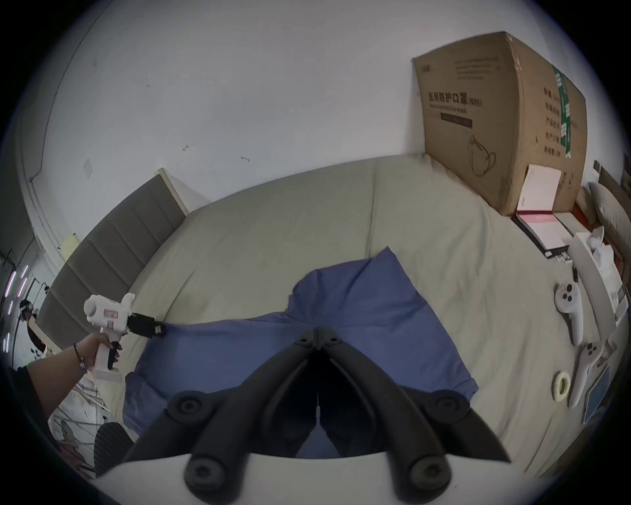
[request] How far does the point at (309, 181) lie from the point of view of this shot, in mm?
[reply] 753
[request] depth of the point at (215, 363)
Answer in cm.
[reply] 26.4
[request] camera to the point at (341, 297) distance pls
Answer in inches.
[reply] 12.0
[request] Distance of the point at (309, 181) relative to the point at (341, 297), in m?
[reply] 0.589
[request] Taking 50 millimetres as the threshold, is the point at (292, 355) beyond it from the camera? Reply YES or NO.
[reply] YES.
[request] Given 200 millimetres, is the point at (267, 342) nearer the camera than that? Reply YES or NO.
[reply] NO.
